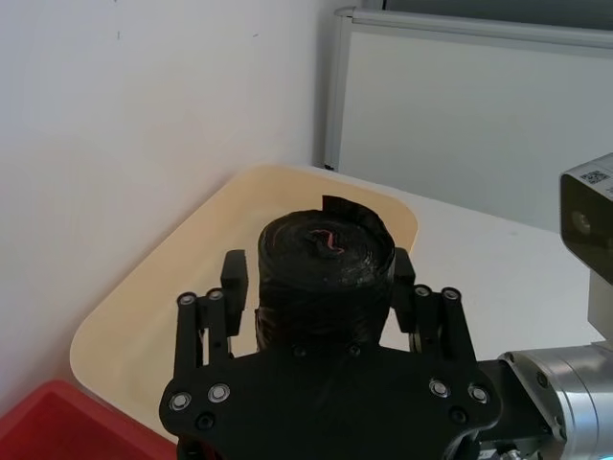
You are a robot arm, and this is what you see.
Query: between the point at (328,151) and the point at (58,337) which is further from camera
Result: the point at (328,151)
Query: What is the depth value of the point at (93,200)?
Result: about 0.346 m
Query: Judging from the image, how far is the point at (58,337) from the point at (502,197)?
Result: about 0.809 m
Query: Check which of the point at (121,120) and the point at (482,218) is farther from the camera.
Result: the point at (482,218)
Query: Depth to the point at (502,197), please.
Result: about 0.799 m
Query: Estimate the distance between the camera and the point at (329,49).
Result: about 0.777 m
